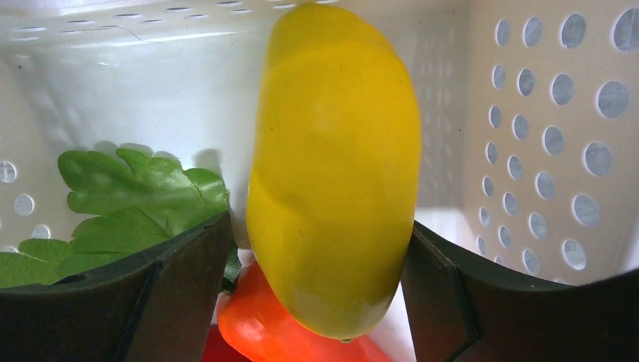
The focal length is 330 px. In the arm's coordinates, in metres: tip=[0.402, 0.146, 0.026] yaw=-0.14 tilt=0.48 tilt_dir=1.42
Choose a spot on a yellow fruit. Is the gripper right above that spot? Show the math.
Yellow fruit: at (336, 171)
Going straight down, the gripper lands at: (312, 220)
Offset right in the picture: about 0.009 m
Offset up in the picture: about 0.041 m
Picture right, in the arm's axes = (cos(yaw), sin(yaw)) = (cos(-0.14), sin(-0.14)) = (0.990, -0.140)
Picture up, in the arm's axes = (-sin(yaw), cos(yaw)) = (0.140, 0.990)
Move = offset right * picture right + offset up * picture up = 0.009 * (0.990, -0.140) + 0.041 * (0.140, 0.990) = (0.015, 0.039) m
New position = tip + move = (0.402, 0.146) + (0.015, 0.039) = (0.417, 0.185) m
Distance to move = sqrt(0.015^2 + 0.039^2) = 0.042 m
Lined up (within 0.02 m)? 0.042 >= 0.02, so no
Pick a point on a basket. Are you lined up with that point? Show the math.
Basket: at (129, 73)
Going straight down, the gripper lands at: (312, 220)
Offset right in the picture: about -0.075 m
Offset up in the picture: about 0.063 m
Picture right, in the arm's axes = (cos(yaw), sin(yaw)) = (cos(-0.14), sin(-0.14)) = (0.990, -0.140)
Picture up, in the arm's axes = (-sin(yaw), cos(yaw)) = (0.140, 0.990)
Move = offset right * picture right + offset up * picture up = -0.075 * (0.990, -0.140) + 0.063 * (0.140, 0.990) = (-0.065, 0.073) m
New position = tip + move = (0.402, 0.146) + (-0.065, 0.073) = (0.337, 0.219) m
Distance to move = sqrt((-0.065)^2 + 0.073^2) = 0.098 m
Lined up (within 0.02 m)? 0.098 >= 0.02, so no
